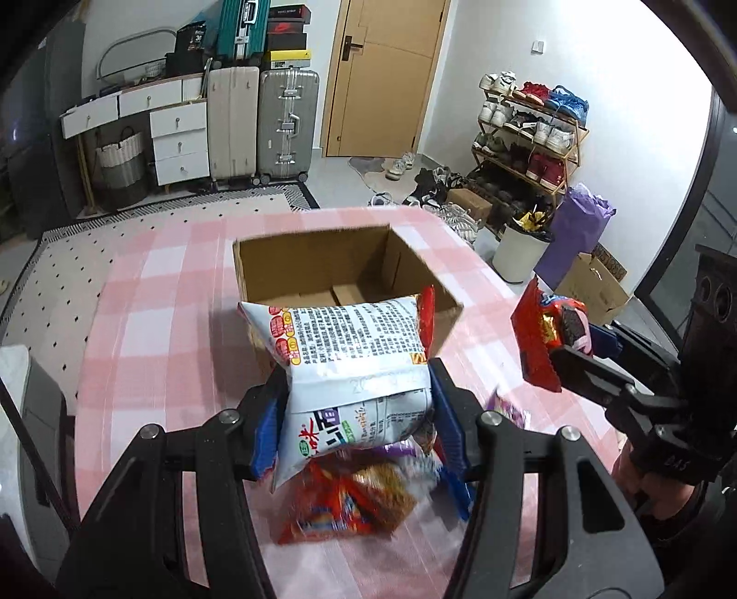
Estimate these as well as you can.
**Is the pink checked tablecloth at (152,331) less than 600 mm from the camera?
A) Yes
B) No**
A) Yes

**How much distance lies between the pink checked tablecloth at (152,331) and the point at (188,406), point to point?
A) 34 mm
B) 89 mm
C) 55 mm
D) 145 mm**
D) 145 mm

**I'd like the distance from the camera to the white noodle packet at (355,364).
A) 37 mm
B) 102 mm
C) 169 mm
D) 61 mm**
B) 102 mm

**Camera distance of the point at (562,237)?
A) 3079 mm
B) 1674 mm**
B) 1674 mm

